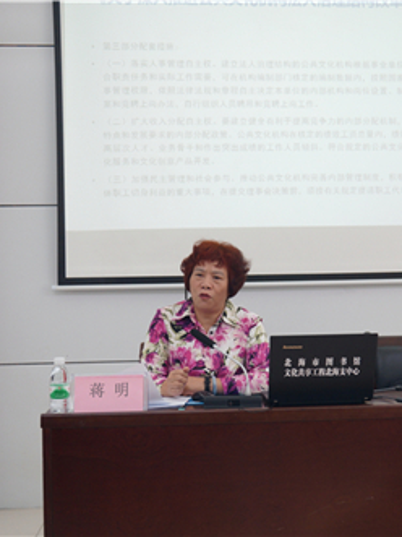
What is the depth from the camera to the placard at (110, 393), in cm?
268.5
